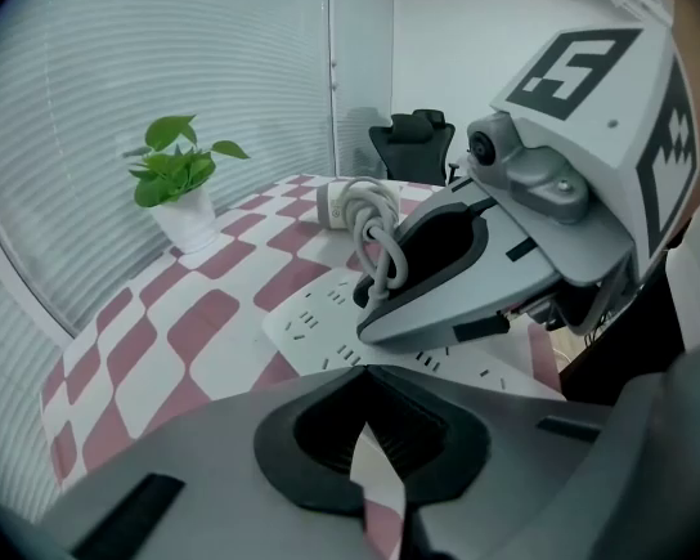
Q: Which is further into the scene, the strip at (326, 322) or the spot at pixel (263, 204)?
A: spot at pixel (263, 204)
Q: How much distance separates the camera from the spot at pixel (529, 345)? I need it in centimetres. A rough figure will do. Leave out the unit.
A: 14
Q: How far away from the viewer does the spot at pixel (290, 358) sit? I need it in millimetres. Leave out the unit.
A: 123
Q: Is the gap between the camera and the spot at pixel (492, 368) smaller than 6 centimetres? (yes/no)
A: No
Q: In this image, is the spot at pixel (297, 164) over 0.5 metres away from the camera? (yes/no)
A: Yes
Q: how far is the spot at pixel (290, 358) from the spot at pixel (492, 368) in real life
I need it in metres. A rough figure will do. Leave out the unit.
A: 0.13
